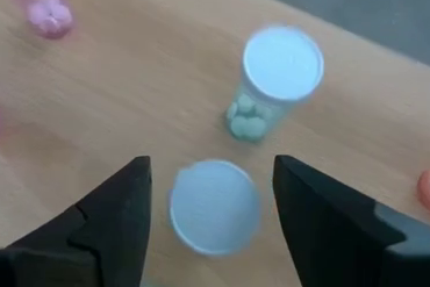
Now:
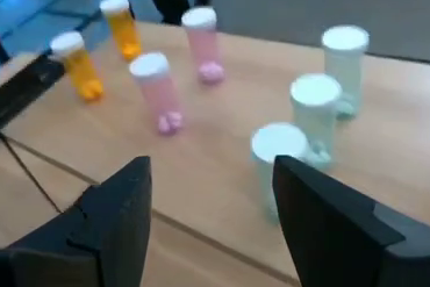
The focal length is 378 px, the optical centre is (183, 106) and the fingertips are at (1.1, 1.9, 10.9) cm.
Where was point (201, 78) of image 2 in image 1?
[33, 30]
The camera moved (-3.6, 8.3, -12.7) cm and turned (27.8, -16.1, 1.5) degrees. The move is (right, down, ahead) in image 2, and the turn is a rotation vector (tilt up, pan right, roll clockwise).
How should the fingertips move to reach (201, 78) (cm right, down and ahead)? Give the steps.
Match in image 1: (33, 30)
Lens distortion: small
With the camera's turn undone = (33, 30) rotated by (-27.8, 16.1, -1.5) degrees = (147, 220)
Parallax in y = 220 − 78 = 142 px
Pixels from centre = 220 − 106 = 114 px
Depth = (focal length × move down − pixels from centre × move ahead) ÷ parallax = (378 × 8.3 − 114 × (-12.7)) ÷ 142 = (3137.4 − (-1447.8)) ÷ 142 = 4585.2 ÷ 142 = 32.3 cm
Right of the camera = (x − centre x) × depth ÷ focal length = (201 − 183) × 32.3 ÷ 378 = 1.5 cm
Down from the camera = (y − centre y) × depth ÷ focal length = (78 − 106) × 32.3 ÷ 378 = -2.4 cm
From the fingertips = (right, down, depth) − fingertips = (1.5, -2.4, 32.3) − (1.1, 1.9, 10.9) = (0.4, -4.3, 21.4) cm
Between the fingers? no
